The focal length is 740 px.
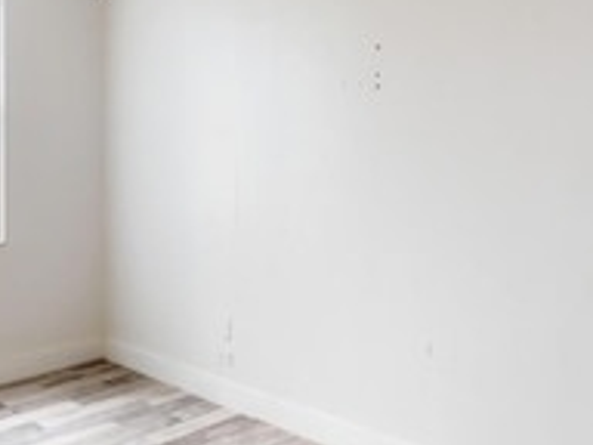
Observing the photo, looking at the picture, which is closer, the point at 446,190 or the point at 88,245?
the point at 446,190

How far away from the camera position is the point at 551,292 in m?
2.90

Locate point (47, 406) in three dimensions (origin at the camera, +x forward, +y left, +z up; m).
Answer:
(4.08, 1.40, -1.03)

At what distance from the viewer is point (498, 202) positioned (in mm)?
3017

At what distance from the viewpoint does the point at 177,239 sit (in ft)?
14.7

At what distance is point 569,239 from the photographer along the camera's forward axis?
9.30ft

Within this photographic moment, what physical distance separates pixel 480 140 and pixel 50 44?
9.51 feet

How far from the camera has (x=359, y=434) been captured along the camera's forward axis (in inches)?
139

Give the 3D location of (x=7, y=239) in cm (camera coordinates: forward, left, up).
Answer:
(448, 179, -10)

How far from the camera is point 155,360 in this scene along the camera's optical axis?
4638 millimetres

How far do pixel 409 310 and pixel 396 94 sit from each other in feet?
3.17

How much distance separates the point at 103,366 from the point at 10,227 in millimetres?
1103

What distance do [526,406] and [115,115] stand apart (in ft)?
10.4

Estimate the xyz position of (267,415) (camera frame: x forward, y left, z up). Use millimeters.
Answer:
(3951, 167, -1027)

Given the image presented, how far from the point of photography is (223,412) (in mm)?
4071

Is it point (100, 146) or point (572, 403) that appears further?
point (100, 146)

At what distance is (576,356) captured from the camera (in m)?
2.84

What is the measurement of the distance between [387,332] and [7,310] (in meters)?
2.44

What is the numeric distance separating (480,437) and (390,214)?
1.02m

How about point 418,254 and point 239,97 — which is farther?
point 239,97

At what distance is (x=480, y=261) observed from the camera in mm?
3090

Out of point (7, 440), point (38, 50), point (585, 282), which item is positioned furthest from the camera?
point (38, 50)

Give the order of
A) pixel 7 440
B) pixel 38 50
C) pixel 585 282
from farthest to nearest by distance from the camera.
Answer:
1. pixel 38 50
2. pixel 7 440
3. pixel 585 282
